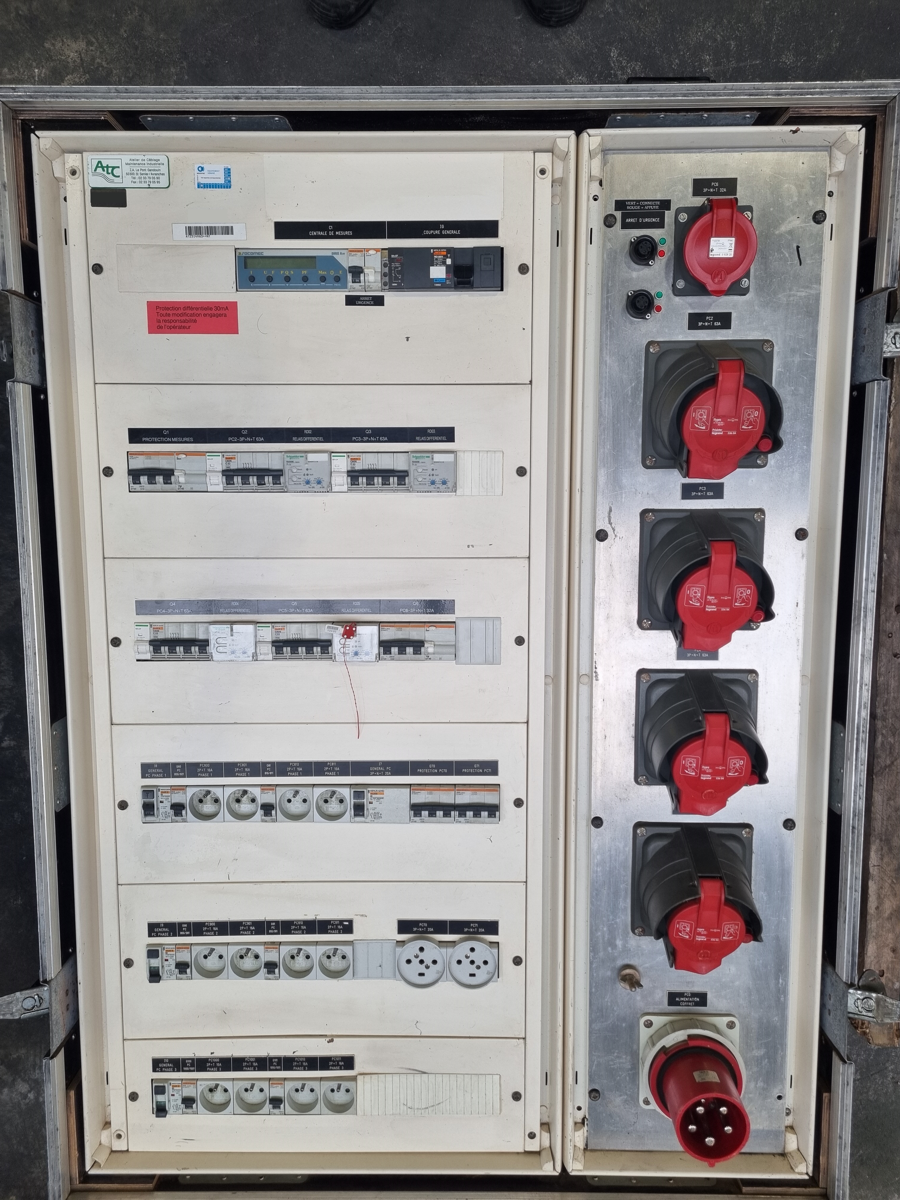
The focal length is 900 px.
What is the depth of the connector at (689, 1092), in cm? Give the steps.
Opposite edges: (664, 1025), (739, 1153)
True size: about 17.6 cm
Size in the image = sqrt((739 - 664)^2 + (1153 - 1025)^2) = 148 px
Depth = focal length * true size / size in the image = 900 * 17.6 / 148 = 107.0 cm
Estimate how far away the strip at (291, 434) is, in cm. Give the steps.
Opposite edges: (127, 436), (455, 436)
True size: about 38.1 cm
Size in the image = 455 - 127 = 328 px
Depth = focal length * true size / size in the image = 900 * 38.1 / 328 = 104.5 cm
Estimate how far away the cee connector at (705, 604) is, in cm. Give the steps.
Opposite edges: (705, 509), (705, 652)
True size: about 16.2 cm
Size in the image = 652 - 509 = 143 px
Depth = focal length * true size / size in the image = 900 * 16.2 / 143 = 102.0 cm
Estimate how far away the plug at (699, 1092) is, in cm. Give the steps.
Opposite edges: (679, 1041), (729, 1159)
True size: about 15.0 cm
Size in the image = sqrt((729 - 679)^2 + (1159 - 1041)^2) = 128 px
Depth = focal length * true size / size in the image = 900 * 15.0 / 128 = 105.5 cm
